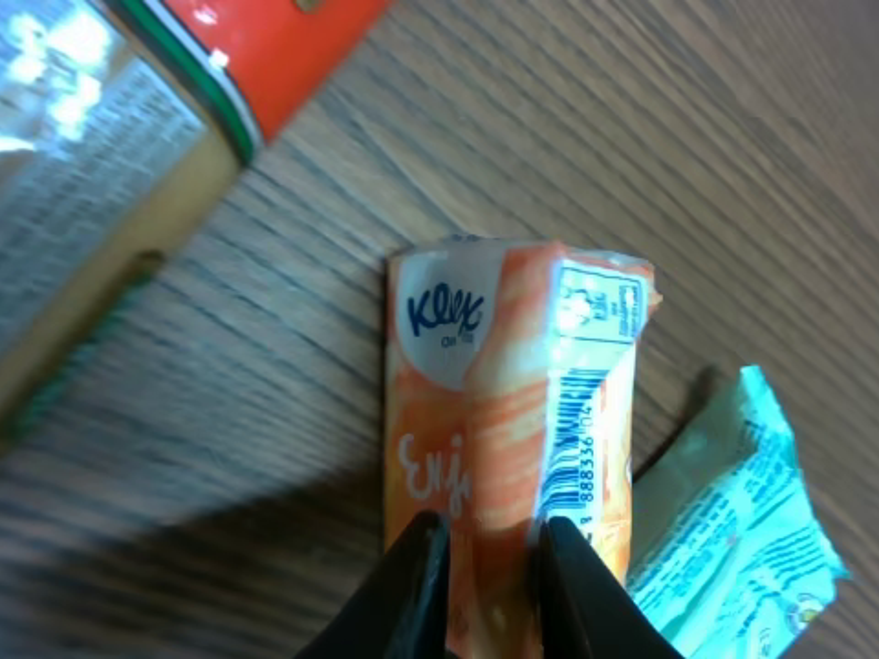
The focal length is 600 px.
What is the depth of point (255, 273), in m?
0.112
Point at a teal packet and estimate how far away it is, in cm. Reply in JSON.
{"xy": [735, 570], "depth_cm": 16.1}
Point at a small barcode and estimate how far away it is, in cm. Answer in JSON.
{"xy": [568, 493], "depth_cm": 9.0}
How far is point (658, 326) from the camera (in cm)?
17.7
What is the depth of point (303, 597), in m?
0.117
